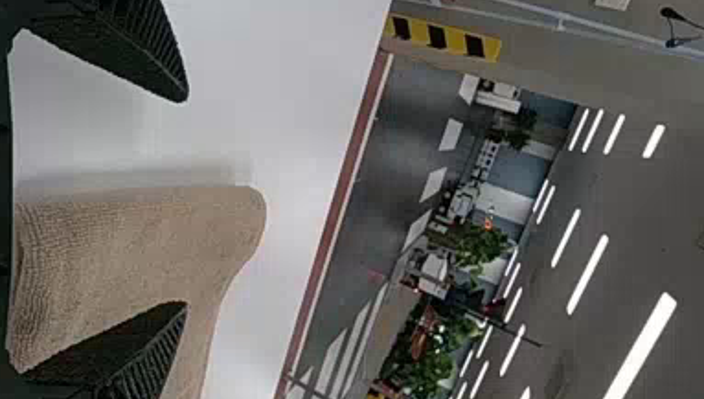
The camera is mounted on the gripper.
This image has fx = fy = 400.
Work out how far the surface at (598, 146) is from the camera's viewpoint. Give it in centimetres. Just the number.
833.6

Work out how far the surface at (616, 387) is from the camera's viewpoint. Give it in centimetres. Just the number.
352.6

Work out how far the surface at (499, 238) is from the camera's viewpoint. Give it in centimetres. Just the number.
943.2

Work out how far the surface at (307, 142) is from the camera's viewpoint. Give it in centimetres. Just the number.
42.9

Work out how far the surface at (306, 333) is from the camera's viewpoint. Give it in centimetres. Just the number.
363.8

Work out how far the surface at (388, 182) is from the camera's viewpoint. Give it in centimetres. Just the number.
442.4

